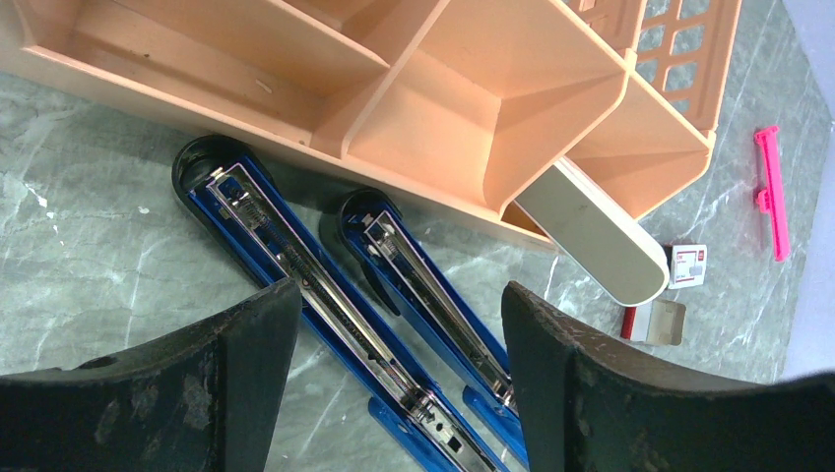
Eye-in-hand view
### What's the sideways correction so the jaws line up with the box seen at x=688, y=256 (m)? Return JSON. Positive means left.
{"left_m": -0.25}

### How far ahead of the fingertips, in the direction they point, is the box seen at x=688, y=256 (m)? Return JSON.
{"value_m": 0.15}

### fingertips—the organizer seen at x=424, y=97 distance (m)? Return JSON.
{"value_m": 0.08}

